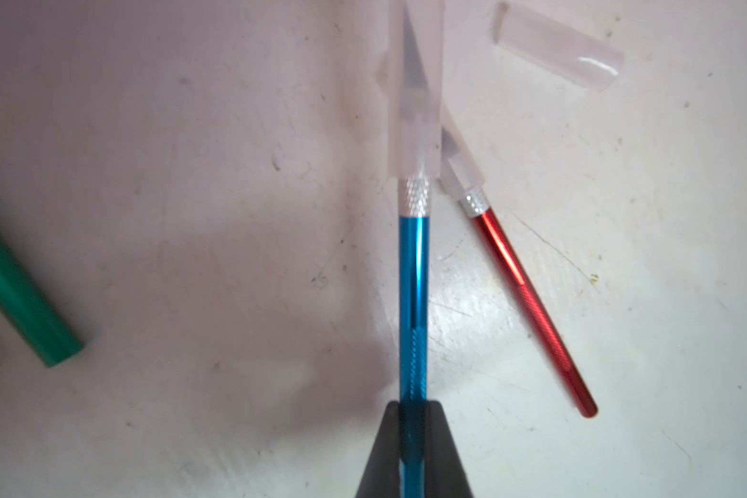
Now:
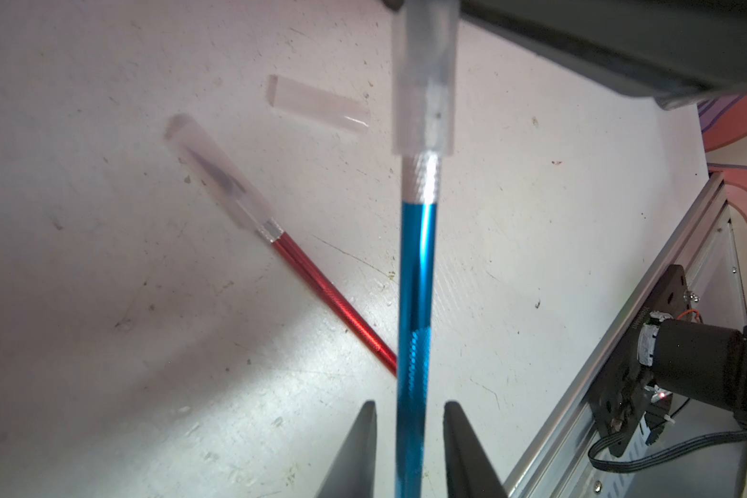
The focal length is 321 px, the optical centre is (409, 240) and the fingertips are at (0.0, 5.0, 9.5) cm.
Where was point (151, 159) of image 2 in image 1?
[364, 101]
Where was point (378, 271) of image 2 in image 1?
[578, 271]
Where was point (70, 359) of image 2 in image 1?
[272, 306]
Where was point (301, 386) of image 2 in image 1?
[471, 387]
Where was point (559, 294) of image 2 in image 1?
out of view
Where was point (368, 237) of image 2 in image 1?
[575, 225]
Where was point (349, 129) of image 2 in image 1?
[583, 79]
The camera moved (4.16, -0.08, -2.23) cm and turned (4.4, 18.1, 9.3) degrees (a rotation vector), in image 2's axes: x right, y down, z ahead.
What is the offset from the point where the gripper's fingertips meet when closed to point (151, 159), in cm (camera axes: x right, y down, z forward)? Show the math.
Match in image 1: (364, 101)
Lens distortion: small
Corrected for the turn = (364, 101) rotated by (-4.4, -18.1, -9.3) degrees = (233, 134)
Disparity in x = 233 - 151 = 82 px
Pixels from centre = 233 - 409 = -176 px
Depth = (focal length * move right - pixels from centre * move ahead) / disparity = (321 * 4.16 - (-176) * (-2.23)) / 82 = (1335.36 - 392.48) / 82 = 942.88 / 82 = 11.5 cm
Right of the camera: about -9.3 cm
Down from the camera: about -2.7 cm
From the fingertips = (right, down, depth) - fingertips = (-9.3, -2.7, 11.5) - (0.0, 5.0, 9.5) = (-9.3, -7.7, 2.0) cm
Between the fingers? no
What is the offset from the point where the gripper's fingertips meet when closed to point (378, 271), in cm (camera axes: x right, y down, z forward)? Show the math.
Match in image 1: (578, 271)
Lens distortion: small
Corrected for the turn = (578, 271) rotated by (-4.4, -18.1, -9.3) degrees = (469, 274)
Disparity in x = 469 - 378 = 91 px
Pixels from centre = 469 - 409 = 60 px
Depth = (focal length * move right - pixels from centre * move ahead) / disparity = (321 * 4.16 - 60 * (-2.23)) / 91 = (1335.36 - (-133.8)) / 91 = 1469.16 / 91 = 16.1 cm
Right of the camera = (x - centre x) * depth / focal length = (378 - 409) * 16.1 / 321 = -1.6 cm
Down from the camera = (y - centre y) * depth / focal length = (271 - 240) * 16.1 / 321 = 1.6 cm
From the fingertips = (right, down, depth) - fingertips = (-1.6, 1.6, 16.1) - (0.0, 5.0, 9.5) = (-1.6, -3.4, 6.6) cm
Between the fingers? no
